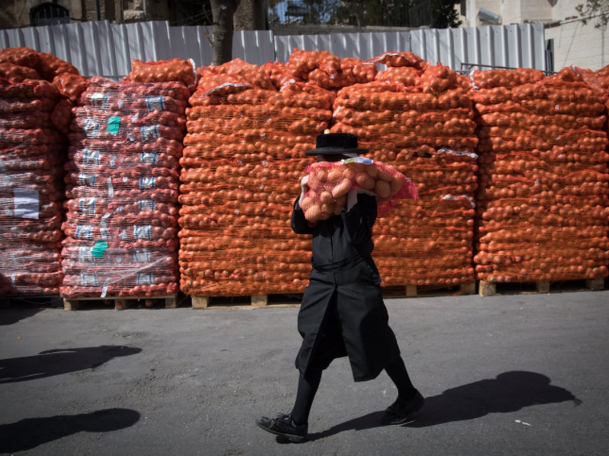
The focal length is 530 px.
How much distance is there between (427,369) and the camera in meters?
4.48

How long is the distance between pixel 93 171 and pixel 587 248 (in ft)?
19.9

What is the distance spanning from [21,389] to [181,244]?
246 centimetres

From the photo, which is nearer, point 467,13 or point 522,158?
point 522,158

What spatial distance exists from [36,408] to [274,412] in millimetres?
1817

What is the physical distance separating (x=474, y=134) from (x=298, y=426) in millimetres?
4340

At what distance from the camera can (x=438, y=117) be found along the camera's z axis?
6185mm

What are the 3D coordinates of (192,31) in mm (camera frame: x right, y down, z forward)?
(-2417, -4258, 11305)

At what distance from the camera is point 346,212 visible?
3.36 metres

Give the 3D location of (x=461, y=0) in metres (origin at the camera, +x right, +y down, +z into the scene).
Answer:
(7.67, -11.15, 25.88)

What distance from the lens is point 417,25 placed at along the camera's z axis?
69.3ft

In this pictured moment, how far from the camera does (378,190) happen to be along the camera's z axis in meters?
3.44

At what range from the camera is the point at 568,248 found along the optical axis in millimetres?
6477

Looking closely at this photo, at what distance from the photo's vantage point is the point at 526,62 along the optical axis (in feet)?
36.7

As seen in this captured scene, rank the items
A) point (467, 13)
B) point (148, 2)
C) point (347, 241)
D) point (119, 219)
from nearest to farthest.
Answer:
point (347, 241) < point (119, 219) < point (148, 2) < point (467, 13)

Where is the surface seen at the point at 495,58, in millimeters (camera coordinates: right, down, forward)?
(4054, -3603, 11241)

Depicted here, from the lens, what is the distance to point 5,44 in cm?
1106

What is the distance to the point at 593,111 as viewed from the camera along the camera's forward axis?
6.41m

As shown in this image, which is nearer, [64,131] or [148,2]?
[64,131]

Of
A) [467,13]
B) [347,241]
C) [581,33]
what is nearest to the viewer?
[347,241]

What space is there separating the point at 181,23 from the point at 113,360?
1387 centimetres

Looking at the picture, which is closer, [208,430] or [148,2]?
[208,430]

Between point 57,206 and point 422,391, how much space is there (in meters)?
4.82
